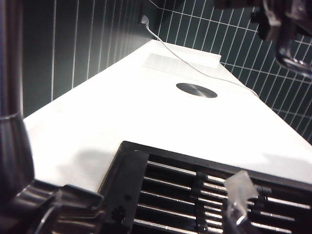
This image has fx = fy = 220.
Do you need to move left to be aligned with the faucet at column 12, row 122? (yes/no)
Answer: Yes.
Hand frame: the faucet at column 12, row 122's up/down offset from the tool axis? [centimeters]
Answer: up by 1.2
